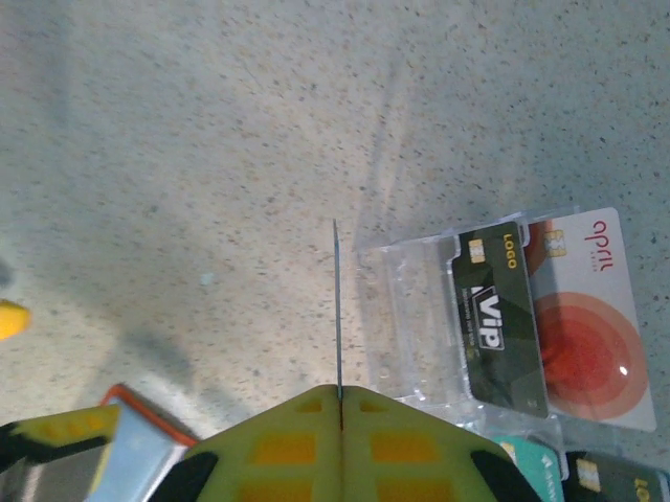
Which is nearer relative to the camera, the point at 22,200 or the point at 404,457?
the point at 404,457

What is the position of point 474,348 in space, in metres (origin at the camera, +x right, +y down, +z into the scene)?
(0.070, 0.047, 0.207)

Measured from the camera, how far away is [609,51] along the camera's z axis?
0.876 ft

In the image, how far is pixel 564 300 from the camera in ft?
0.574

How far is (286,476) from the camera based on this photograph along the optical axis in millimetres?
59

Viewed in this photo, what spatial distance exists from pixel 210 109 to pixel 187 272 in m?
0.117

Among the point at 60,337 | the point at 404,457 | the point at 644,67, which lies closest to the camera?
the point at 404,457

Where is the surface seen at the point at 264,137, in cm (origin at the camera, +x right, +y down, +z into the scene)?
(-5.0, -8.2, 28.6)

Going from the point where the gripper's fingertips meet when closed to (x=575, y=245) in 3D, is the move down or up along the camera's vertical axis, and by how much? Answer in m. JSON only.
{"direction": "up", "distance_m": 0.039}

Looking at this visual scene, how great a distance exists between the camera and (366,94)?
0.281m

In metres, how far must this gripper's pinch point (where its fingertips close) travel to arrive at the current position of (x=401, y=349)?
0.182

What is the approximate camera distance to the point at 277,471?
0.194 feet

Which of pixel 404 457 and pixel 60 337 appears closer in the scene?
pixel 404 457

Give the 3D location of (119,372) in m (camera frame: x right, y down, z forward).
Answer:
(-0.153, 0.083, 0.286)

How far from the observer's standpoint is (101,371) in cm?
28.8

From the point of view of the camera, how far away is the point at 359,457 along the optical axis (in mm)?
63

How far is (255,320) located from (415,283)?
0.361 ft

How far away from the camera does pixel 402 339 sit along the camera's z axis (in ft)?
0.882

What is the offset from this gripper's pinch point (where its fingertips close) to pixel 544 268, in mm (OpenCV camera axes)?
(91, -29, 88)

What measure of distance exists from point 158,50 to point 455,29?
0.699 feet

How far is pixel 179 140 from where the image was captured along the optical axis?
0.292 m

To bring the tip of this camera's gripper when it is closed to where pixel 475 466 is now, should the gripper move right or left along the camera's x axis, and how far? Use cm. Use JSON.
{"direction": "right", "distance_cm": 1.9}

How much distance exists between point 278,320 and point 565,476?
180mm

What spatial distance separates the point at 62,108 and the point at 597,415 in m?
0.383

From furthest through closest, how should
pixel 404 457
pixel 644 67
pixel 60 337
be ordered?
pixel 60 337, pixel 644 67, pixel 404 457

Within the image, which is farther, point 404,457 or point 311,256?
point 311,256

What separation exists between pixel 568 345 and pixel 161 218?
26.0 centimetres
